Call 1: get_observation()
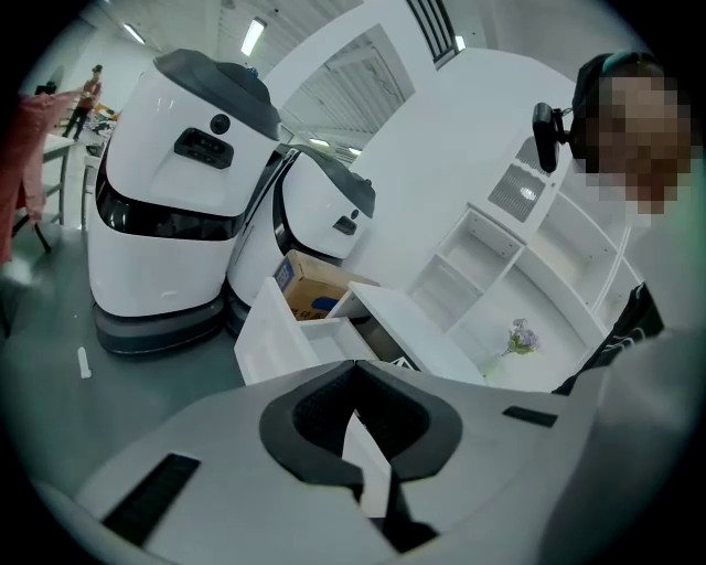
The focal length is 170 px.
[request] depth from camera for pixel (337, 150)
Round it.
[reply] 409 cm
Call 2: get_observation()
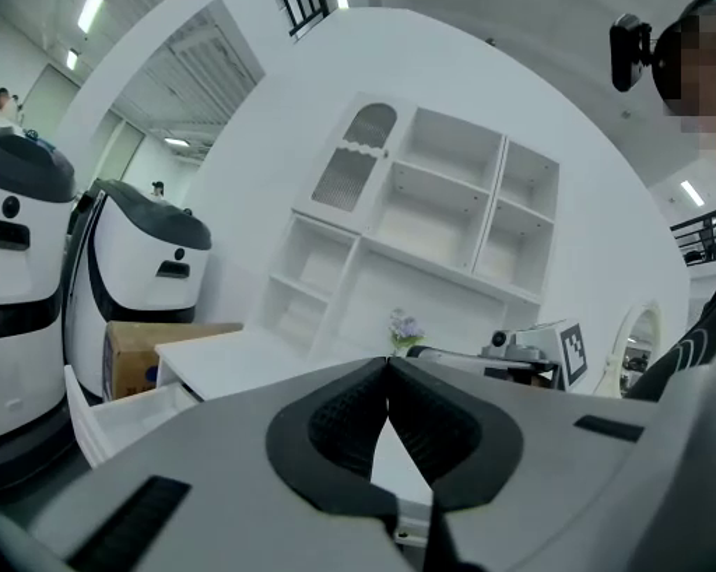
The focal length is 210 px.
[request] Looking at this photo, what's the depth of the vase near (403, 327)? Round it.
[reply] 76 cm
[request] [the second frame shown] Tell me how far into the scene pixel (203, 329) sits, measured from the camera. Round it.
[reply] 80 cm
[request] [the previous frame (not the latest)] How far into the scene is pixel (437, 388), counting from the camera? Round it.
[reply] 7 cm
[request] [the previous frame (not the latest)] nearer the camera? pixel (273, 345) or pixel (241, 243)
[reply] pixel (273, 345)
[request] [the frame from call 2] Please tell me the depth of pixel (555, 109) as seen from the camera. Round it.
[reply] 77 cm
